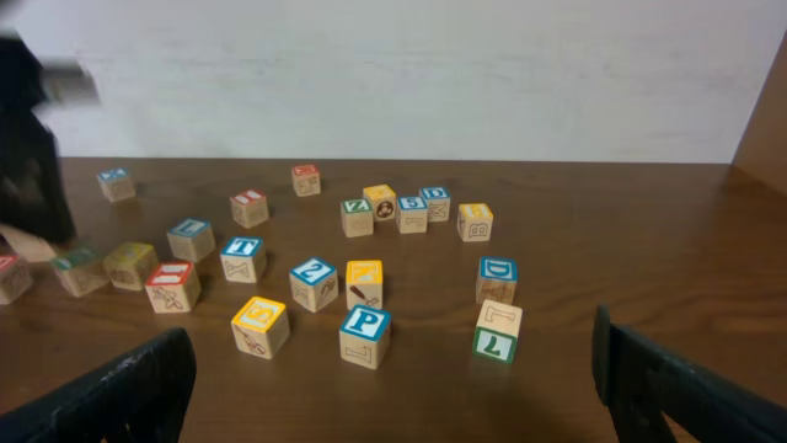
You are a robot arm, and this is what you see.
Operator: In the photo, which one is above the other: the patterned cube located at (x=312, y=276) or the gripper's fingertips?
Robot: The patterned cube located at (x=312, y=276) appears above the gripper's fingertips in the photo.
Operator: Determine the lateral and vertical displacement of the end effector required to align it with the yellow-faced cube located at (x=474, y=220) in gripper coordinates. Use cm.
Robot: Move the gripper 8.8 cm to the right and 10.7 cm down.
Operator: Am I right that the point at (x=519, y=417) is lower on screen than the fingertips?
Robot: Yes.
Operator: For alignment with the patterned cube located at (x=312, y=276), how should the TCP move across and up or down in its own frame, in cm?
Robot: To line the gripper up with the patterned cube located at (x=312, y=276) in its own frame, it should move 6.6 cm to the left and 11.1 cm down.
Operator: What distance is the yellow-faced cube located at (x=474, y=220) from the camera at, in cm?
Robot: Its depth is about 42.7 cm.
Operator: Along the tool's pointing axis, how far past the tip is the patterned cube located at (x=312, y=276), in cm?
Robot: 21.2 cm forward.
